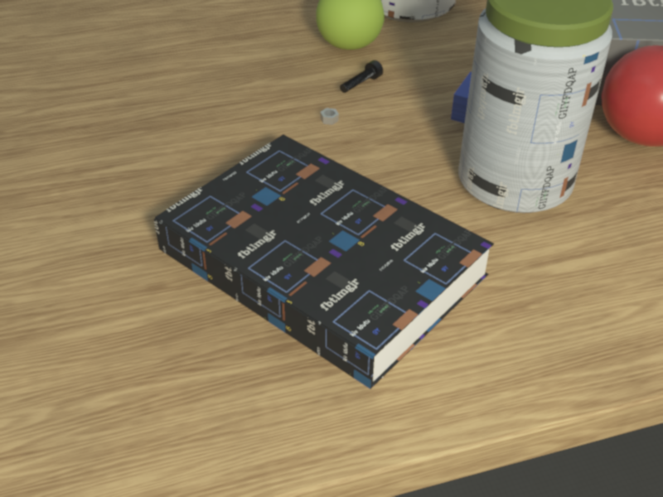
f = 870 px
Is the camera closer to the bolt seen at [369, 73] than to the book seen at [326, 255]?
Nope.
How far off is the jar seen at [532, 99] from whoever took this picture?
21.3 inches.
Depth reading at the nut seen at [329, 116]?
26.9 inches.
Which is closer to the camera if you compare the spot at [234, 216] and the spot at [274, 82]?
The spot at [234, 216].
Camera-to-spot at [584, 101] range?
21.6 inches.
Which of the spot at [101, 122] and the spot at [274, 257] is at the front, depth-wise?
The spot at [274, 257].
